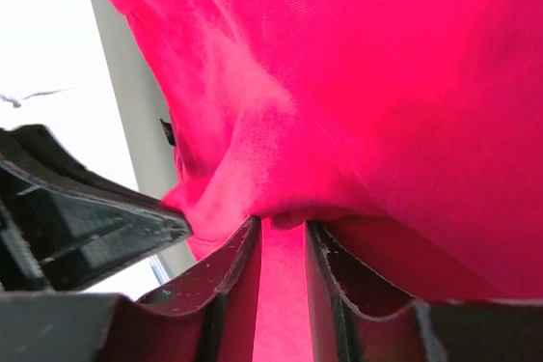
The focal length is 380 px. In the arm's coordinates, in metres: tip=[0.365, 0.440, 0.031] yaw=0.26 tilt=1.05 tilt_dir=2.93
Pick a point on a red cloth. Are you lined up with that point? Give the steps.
Red cloth: at (393, 88)
Where the gripper would land if lowered straight down: (282, 222)
Offset right in the picture ~ 0.039 m
Offset up in the picture ~ 0.061 m
Picture right, in the arm's axes = (cos(yaw), sin(yaw)) = (cos(0.26), sin(0.26)) = (0.966, 0.257)
Picture up, in the arm's axes = (-sin(yaw), cos(yaw)) = (-0.257, 0.966)
Move = offset right * picture right + offset up * picture up = 0.039 * (0.966, 0.257) + 0.061 * (-0.257, 0.966) = (0.022, 0.069) m
Goal = tip + move = (0.365, 0.440) + (0.022, 0.069) = (0.387, 0.509) m
Distance to move = sqrt(0.022**2 + 0.069**2) = 0.072 m
Lined up (within 0.02 m)? 0.072 >= 0.02, so no
